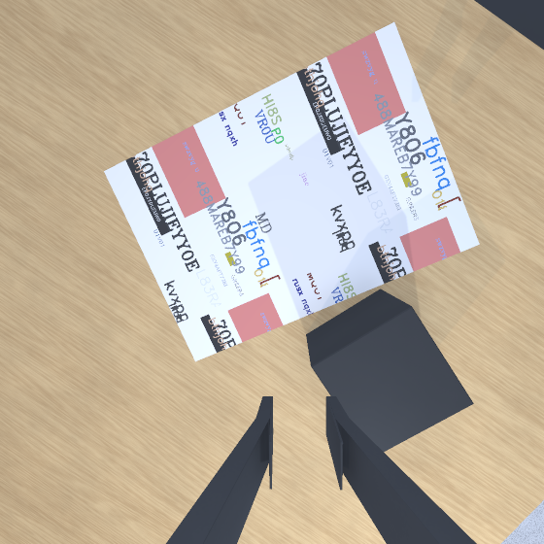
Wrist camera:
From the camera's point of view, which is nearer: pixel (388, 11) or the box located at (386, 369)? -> The nearer one is the box located at (386, 369).
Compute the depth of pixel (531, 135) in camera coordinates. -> I'd estimate 250 mm.
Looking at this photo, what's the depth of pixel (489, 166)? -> Approximately 255 mm.
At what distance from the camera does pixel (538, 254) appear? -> 260 mm or so.
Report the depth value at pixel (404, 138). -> Depth: 257 mm.
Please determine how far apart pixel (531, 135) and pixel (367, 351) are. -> About 241 mm apart.
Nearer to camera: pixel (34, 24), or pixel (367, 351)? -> Pixel (367, 351) is nearer.
